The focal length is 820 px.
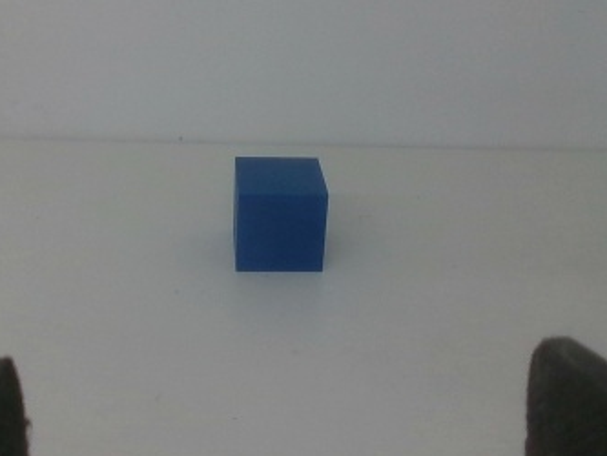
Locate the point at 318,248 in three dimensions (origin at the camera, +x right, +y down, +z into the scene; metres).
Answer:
(0.008, 0.012, 0.485)

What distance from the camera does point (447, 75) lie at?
63.2cm

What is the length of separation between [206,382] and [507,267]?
0.688 feet

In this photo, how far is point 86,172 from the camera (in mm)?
597

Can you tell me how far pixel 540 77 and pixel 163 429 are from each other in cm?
41.5

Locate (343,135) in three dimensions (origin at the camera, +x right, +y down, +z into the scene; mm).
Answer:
(32, -73, 651)

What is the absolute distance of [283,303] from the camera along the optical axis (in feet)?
1.520

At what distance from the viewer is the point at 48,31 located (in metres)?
0.595

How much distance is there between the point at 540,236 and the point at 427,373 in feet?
0.571

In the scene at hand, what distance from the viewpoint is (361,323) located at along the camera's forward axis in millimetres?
451

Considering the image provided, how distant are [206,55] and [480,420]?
0.347m

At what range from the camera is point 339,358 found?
423 mm

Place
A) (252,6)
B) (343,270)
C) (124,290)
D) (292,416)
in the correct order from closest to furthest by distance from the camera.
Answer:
(292,416) → (124,290) → (343,270) → (252,6)

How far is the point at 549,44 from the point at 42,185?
1.267 feet

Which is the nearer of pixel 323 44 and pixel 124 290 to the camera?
pixel 124 290

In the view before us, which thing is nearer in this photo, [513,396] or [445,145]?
[513,396]

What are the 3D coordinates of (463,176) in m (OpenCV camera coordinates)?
(0.119, -0.039, 0.623)

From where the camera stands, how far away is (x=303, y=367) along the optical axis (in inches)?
16.30

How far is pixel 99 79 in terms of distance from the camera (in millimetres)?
615

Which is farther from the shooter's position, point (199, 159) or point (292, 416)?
point (199, 159)

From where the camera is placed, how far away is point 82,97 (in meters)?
0.621

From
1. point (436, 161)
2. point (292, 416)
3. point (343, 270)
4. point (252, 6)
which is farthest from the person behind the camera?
point (436, 161)

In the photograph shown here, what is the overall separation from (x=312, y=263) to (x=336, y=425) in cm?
13.1
